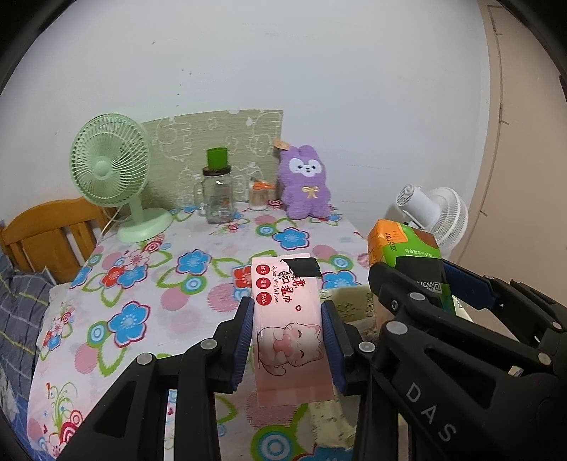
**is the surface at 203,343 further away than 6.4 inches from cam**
Nope.

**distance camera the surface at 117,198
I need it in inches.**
14.6 inches.

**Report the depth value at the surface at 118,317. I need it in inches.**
10.8 inches.

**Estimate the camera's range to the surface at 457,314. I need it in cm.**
19.8 centimetres.

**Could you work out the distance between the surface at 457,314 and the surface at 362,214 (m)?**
0.641 metres.

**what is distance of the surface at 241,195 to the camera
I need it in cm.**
65.8 centimetres.

